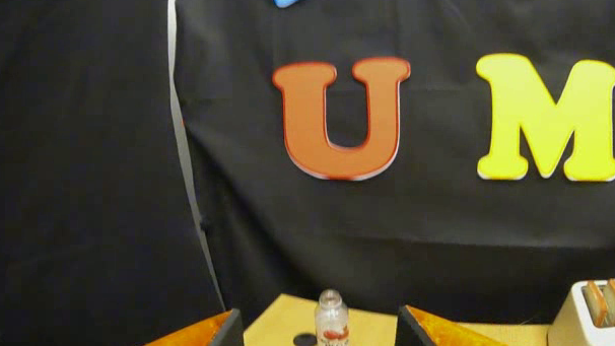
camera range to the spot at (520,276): 55 centimetres
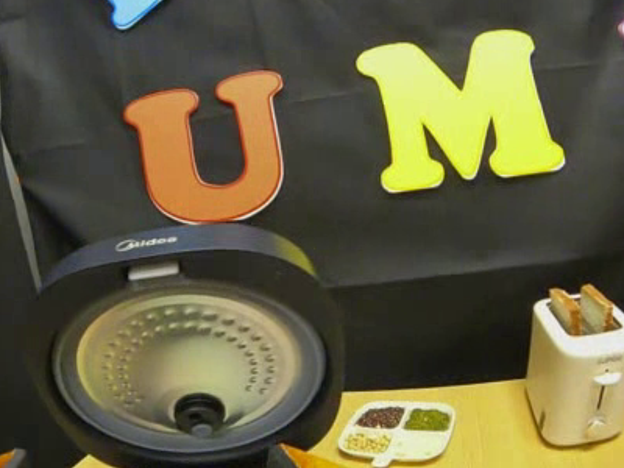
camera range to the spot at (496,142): 79 centimetres
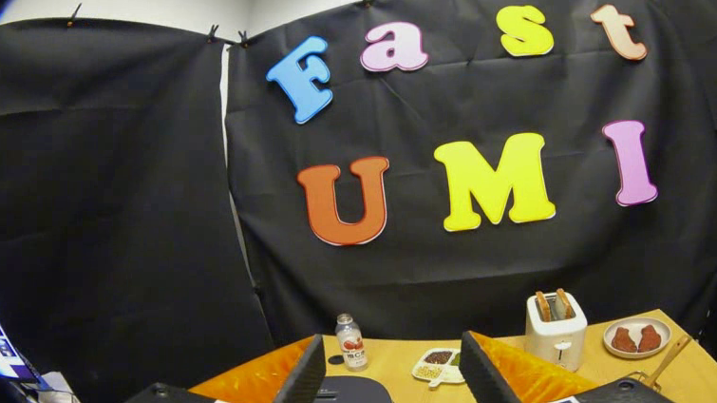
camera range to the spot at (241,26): 112 centimetres
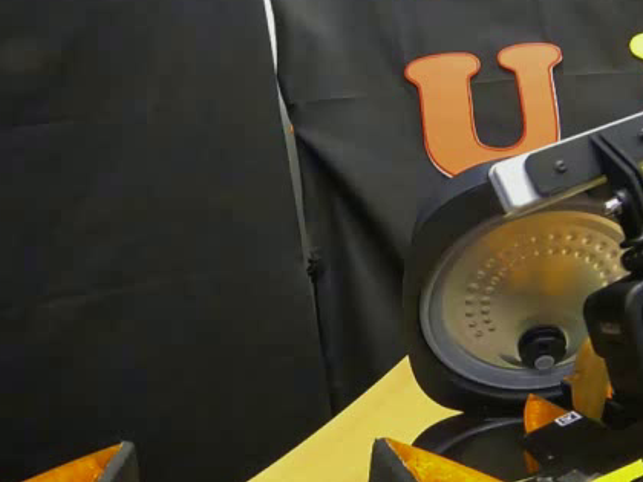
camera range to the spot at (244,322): 102 centimetres
